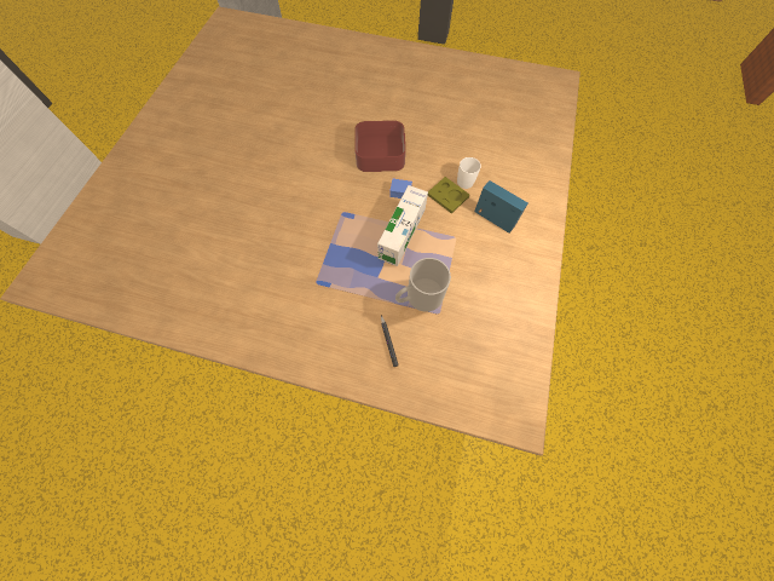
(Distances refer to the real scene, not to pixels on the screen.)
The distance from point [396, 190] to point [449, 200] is 14.3 cm.
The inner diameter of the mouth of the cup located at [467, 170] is 5.2 cm.
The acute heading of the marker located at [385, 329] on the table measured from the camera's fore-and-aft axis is 16 degrees.
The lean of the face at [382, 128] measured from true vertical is 1 degree.
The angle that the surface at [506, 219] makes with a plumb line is 0 degrees.
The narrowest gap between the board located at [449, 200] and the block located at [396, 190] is 4.4 cm.
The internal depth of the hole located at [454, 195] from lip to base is 0.5 cm.
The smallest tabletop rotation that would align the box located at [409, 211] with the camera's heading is 24 degrees.
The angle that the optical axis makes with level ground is 67 degrees.
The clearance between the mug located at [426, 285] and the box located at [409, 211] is 5.5 cm.
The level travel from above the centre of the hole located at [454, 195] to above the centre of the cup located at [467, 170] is 6.3 cm.
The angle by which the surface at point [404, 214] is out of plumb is 90 degrees.
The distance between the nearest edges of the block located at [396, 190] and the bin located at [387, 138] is 4.7 cm.
